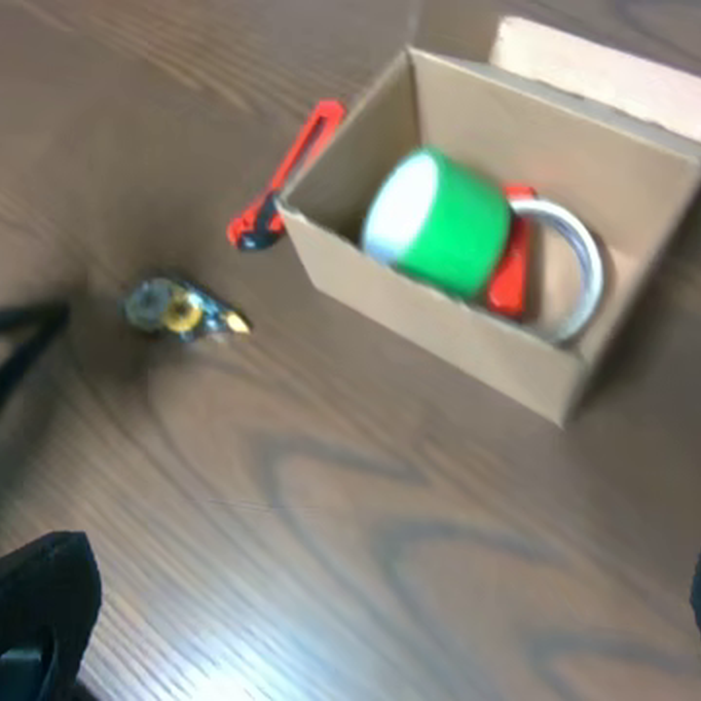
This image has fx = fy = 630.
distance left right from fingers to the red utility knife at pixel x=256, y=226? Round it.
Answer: Roughly 10 centimetres to the left.
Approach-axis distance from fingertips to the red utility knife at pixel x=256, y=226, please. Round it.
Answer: 38 centimetres forward.
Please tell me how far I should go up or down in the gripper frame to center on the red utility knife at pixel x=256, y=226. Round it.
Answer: The gripper should go 4 centimetres down.
